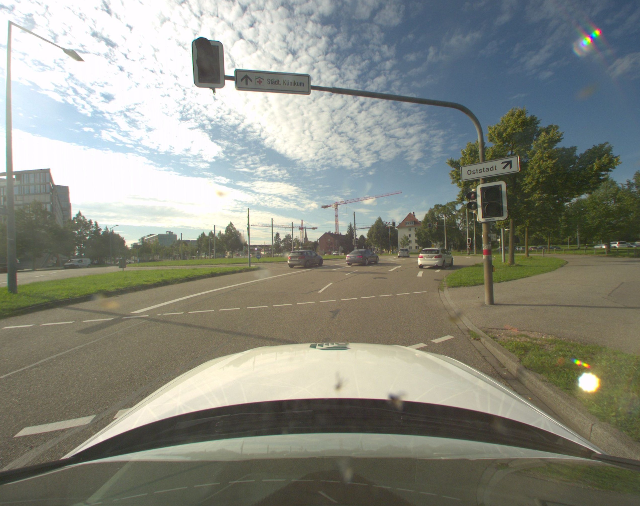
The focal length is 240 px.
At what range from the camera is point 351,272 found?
15888 mm

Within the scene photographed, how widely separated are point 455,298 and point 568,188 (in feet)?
36.9

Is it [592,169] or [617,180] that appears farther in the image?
[617,180]

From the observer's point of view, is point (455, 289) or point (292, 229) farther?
point (292, 229)

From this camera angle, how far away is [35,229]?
152ft

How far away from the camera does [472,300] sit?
689 centimetres

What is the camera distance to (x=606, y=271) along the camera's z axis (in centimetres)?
1080

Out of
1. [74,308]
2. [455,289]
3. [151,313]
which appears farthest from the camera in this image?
[455,289]

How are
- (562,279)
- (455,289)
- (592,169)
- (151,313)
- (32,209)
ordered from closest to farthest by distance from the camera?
1. (151,313)
2. (455,289)
3. (562,279)
4. (592,169)
5. (32,209)

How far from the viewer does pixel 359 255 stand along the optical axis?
2153 centimetres

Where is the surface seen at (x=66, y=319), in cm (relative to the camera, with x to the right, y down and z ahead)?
(-583, 151, 577)

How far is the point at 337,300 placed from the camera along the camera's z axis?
7371 millimetres

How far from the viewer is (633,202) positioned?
17.3 metres

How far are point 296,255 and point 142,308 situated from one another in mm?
14060

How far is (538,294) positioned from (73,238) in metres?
76.3

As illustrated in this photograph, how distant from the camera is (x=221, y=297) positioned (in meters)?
8.17

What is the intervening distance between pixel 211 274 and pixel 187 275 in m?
1.68

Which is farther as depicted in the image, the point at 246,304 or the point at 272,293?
the point at 272,293

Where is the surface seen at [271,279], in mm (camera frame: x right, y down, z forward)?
(-2565, 1406, 13145)

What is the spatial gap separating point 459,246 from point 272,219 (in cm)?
4987

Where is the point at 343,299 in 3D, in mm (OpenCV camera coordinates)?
(742, 1405, 7464)

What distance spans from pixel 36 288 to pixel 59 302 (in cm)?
322

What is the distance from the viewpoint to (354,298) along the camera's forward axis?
7645mm
